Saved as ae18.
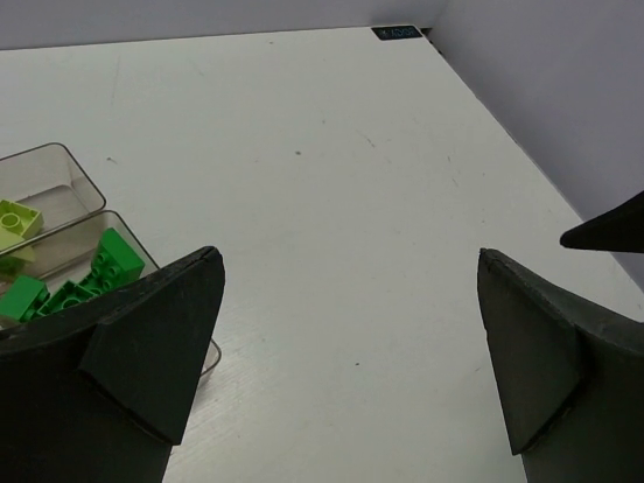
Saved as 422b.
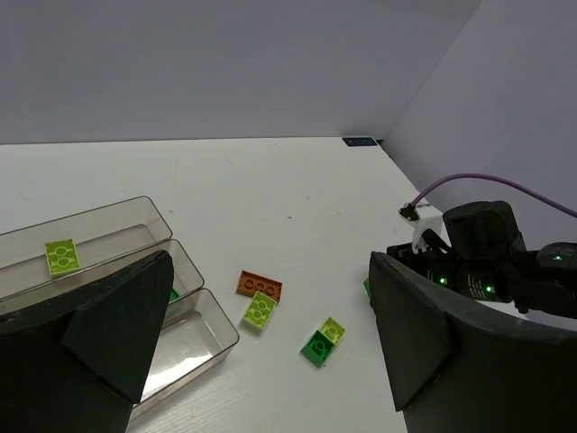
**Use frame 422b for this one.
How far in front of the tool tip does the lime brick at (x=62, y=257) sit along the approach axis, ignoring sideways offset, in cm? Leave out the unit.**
15.2

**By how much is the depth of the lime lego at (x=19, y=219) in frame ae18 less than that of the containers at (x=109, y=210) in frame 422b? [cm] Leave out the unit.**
8.3

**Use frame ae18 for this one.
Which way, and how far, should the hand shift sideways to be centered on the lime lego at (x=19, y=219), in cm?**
left by 28.2

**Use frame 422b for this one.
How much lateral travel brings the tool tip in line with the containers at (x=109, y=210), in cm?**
left by 22.0

